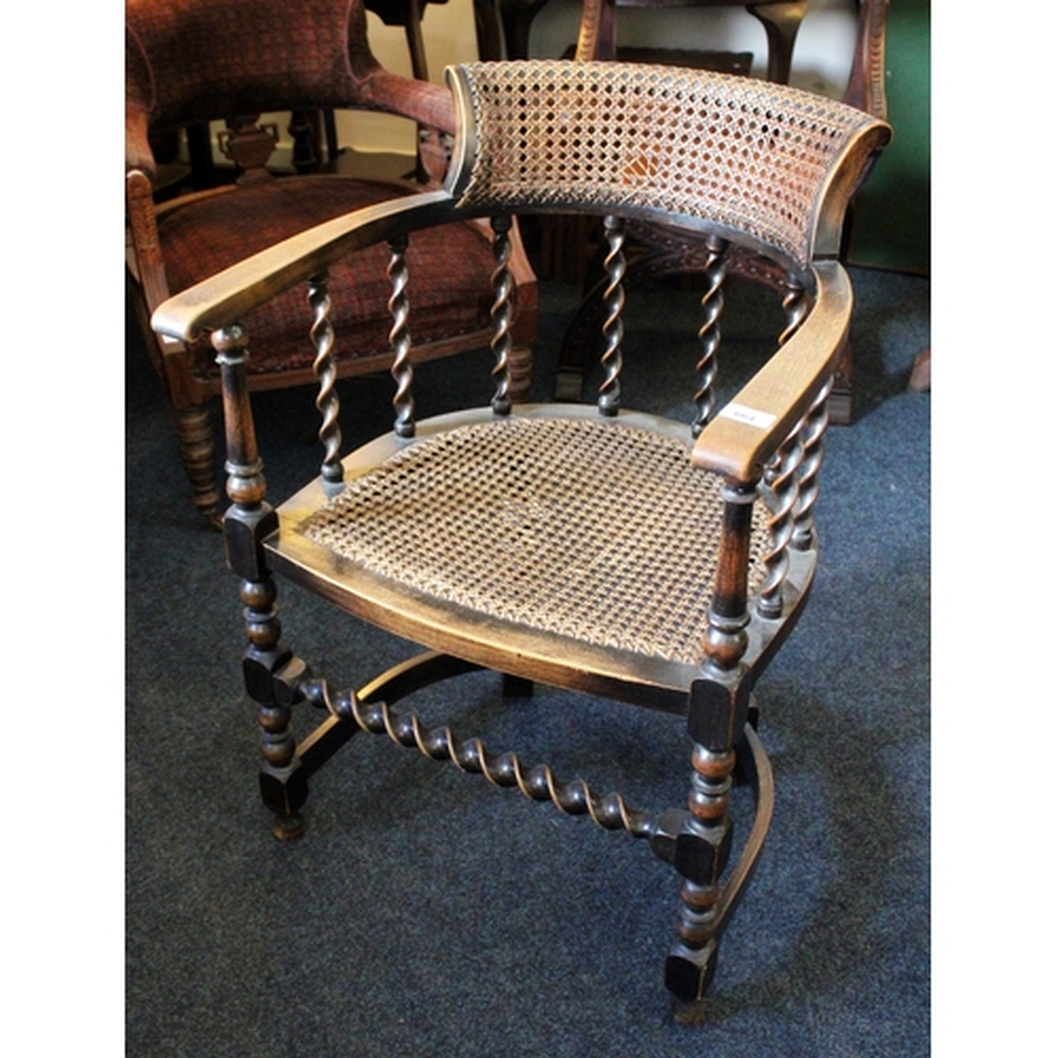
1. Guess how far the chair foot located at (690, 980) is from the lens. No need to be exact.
1.8 m
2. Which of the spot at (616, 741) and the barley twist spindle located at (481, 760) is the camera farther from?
the spot at (616, 741)
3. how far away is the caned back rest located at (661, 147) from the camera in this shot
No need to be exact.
2.0 m
